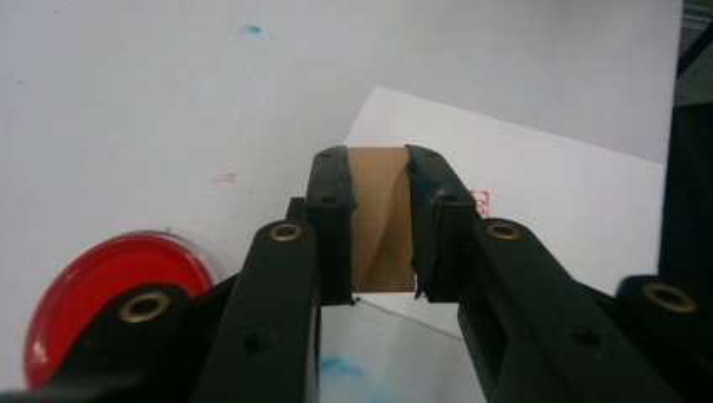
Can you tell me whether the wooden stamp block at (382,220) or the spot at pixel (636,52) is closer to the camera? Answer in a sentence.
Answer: Checking the wooden stamp block at (382,220) against the spot at pixel (636,52), the one with less depth is the wooden stamp block at (382,220).
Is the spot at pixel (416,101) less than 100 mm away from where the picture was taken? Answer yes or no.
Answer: No
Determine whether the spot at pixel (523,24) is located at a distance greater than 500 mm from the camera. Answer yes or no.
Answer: No
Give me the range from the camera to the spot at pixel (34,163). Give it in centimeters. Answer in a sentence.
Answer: The distance between the lens and the spot at pixel (34,163) is 19.2 cm.
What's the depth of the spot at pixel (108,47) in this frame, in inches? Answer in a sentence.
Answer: The depth of the spot at pixel (108,47) is 8.5 in.
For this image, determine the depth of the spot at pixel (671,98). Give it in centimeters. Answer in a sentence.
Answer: The camera is separated from the spot at pixel (671,98) by 18.1 cm.
